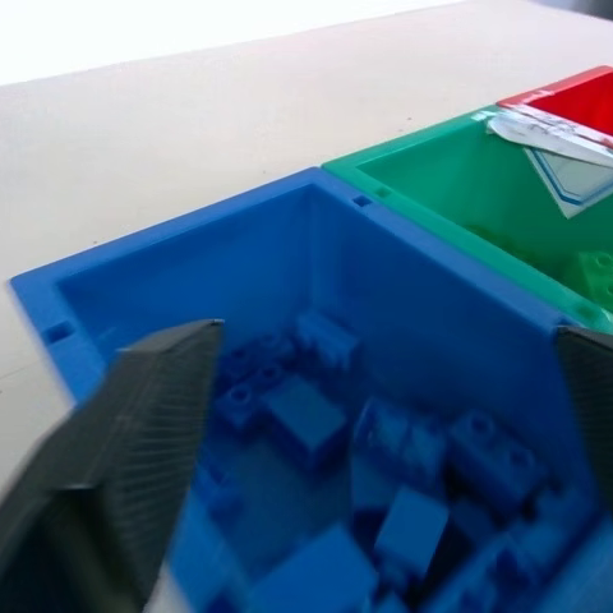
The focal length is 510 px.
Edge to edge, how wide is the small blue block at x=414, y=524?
About 1.6cm.
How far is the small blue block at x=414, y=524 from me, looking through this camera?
About 15.3cm.
